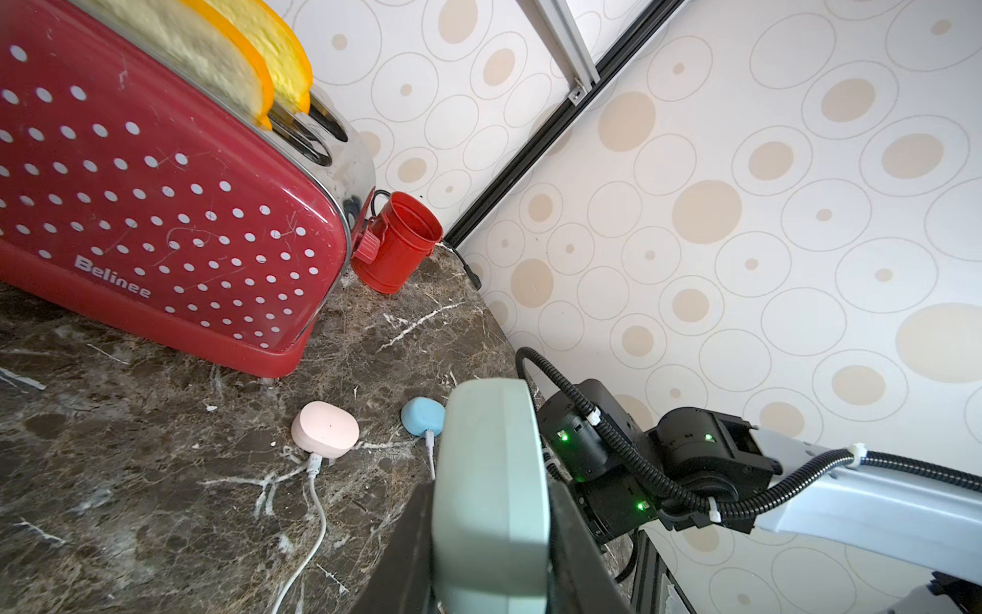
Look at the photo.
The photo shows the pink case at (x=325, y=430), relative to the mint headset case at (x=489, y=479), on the left.
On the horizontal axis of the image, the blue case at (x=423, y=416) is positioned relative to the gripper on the left.
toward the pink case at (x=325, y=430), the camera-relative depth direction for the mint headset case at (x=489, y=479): farther
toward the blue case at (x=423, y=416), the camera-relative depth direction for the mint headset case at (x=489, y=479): farther
